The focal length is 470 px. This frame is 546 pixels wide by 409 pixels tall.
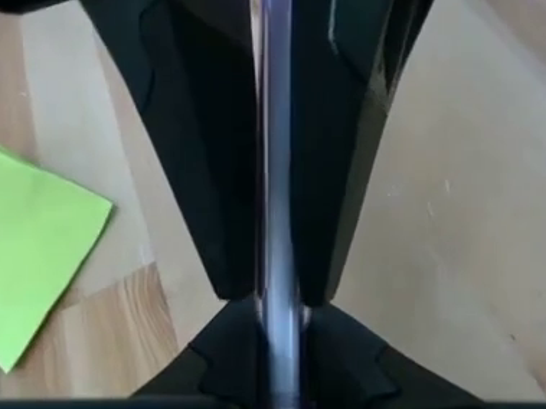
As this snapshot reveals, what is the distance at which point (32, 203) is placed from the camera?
19.2 cm

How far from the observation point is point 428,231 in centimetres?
13.4

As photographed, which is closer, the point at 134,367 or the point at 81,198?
the point at 134,367

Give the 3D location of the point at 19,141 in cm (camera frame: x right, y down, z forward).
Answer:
(-12.3, -3.0, 21.7)

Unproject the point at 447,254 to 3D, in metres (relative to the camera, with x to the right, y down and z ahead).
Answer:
(0.047, 0.014, 0.130)

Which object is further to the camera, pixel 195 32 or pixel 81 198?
pixel 81 198

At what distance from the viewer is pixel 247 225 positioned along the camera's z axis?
78 mm

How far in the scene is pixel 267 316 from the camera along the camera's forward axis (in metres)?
0.080

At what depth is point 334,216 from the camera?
0.071 m

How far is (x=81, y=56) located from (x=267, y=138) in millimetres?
180

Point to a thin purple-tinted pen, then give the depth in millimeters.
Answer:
(277, 138), 83 millimeters

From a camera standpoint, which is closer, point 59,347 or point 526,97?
point 526,97

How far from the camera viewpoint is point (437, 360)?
0.120 m

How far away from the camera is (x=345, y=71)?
0.066 metres

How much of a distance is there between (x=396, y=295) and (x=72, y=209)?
5.07 inches

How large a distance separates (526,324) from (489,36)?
0.089 metres

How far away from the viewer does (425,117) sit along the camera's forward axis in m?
0.149
